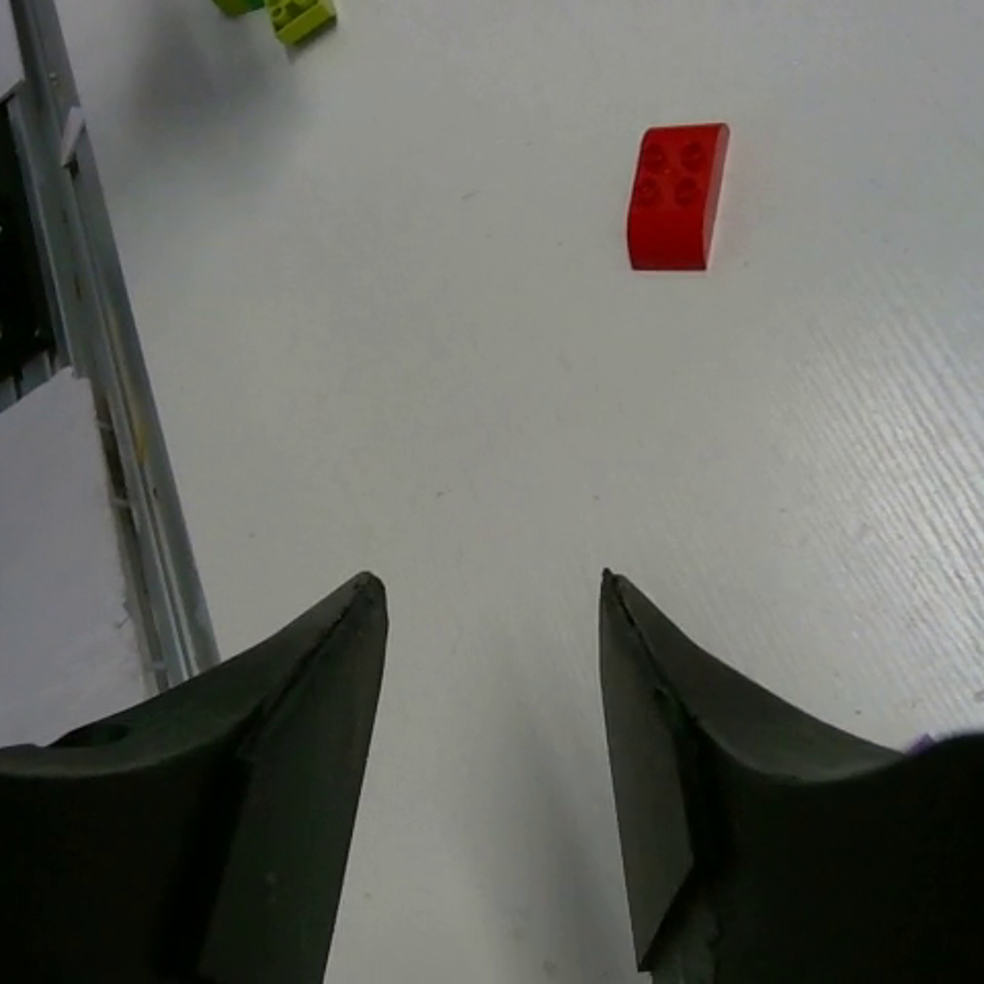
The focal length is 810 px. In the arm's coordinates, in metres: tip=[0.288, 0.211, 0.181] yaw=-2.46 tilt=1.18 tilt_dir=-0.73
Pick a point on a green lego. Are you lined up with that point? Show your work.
Green lego: pixel (294, 31)
Going straight down, the gripper lands at: (670, 658)
Error right in the image ≈ -0.187 m
Error up in the image ≈ 0.338 m
Image right, in the arm's axes = (cos(yaw), sin(yaw)) = (cos(-2.46), sin(-2.46)) = (-0.777, -0.630)
Image up, in the arm's axes = (-sin(yaw), cos(yaw)) = (0.630, -0.777)
Move = error right × image right + error up × image up = -0.187 × (-0.777, -0.630) + 0.338 × (0.630, -0.777) = (0.358, -0.145) m
Target = tip + move = (0.288, 0.211) + (0.358, -0.145) = (0.646, 0.066) m
Distance to move = √(0.358² + (-0.145)²) = 0.386 m
Lined up (within 0.02 m)? 0.386 ≥ 0.02, so no
